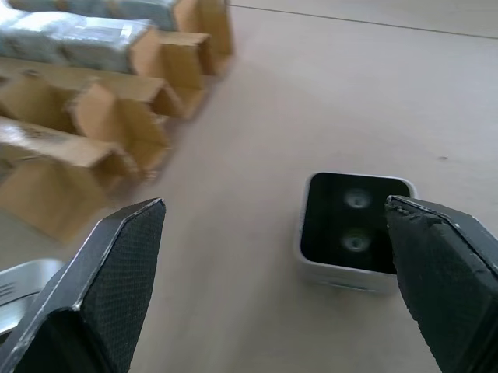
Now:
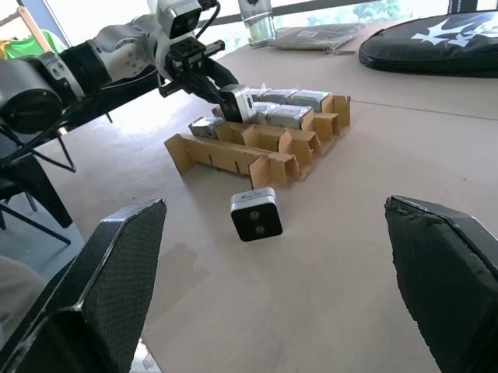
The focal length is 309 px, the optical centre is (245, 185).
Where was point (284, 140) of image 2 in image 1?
[92, 106]
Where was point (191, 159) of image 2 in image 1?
out of view
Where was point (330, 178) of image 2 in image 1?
[205, 175]
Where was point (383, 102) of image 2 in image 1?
[283, 8]
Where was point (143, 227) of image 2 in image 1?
on the gripper
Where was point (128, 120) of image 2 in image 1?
out of view
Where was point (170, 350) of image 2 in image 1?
out of view
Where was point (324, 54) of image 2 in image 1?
out of view
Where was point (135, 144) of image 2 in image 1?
out of view
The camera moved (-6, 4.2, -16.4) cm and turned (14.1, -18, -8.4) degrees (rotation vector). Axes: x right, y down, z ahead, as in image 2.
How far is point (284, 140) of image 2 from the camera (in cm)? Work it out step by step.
Same point in image 1: (92, 106)
Lens distortion: small
With the camera's turn undone = (92, 106) rotated by (-14.1, 18, 8.4) degrees = (209, 175)
Parallax in x = 209 - 284 = -75 px
Pixels from centre = 209 - 245 = -36 px
Depth = (focal length · move right - pixels from centre · move ahead) / parallax = (309 · (-6) - (-36) · (-16.4)) / (-75) = (-1854 - 590.4) / (-75) = -2444.4 / (-75) = 32.6 cm
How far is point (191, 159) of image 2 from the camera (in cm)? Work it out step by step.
Same point in image 1: out of view, so can't triangulate
Depth ≈ 40.9 cm
